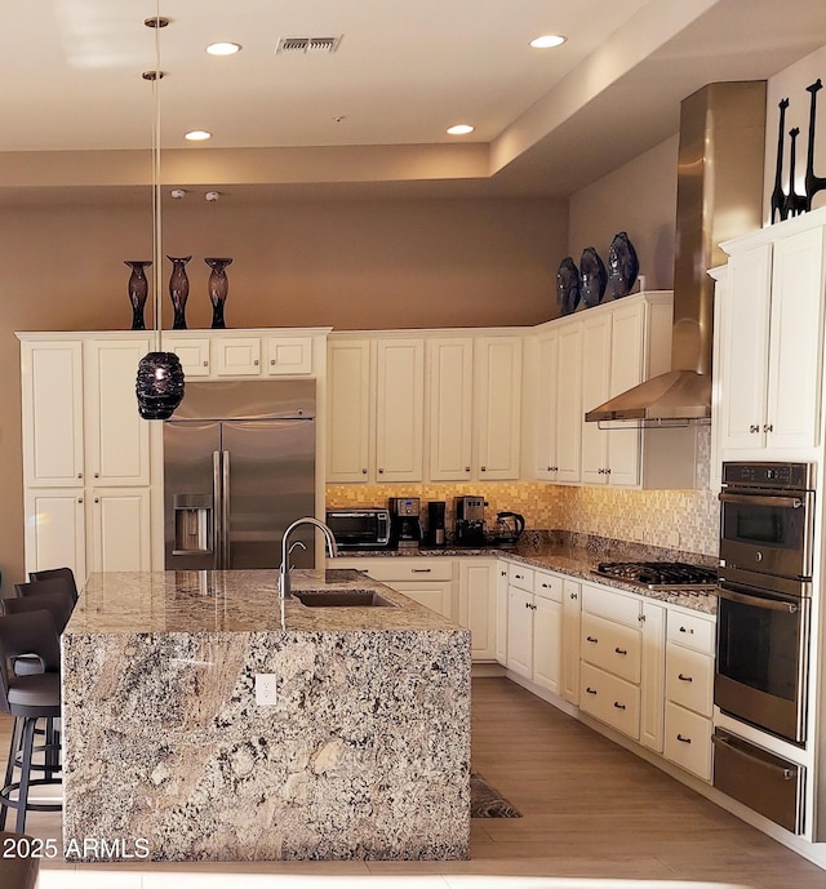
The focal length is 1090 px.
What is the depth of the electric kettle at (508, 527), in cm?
788.7
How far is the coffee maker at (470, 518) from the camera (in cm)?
774.6
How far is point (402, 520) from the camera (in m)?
7.688
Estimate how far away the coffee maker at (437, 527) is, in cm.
776.2
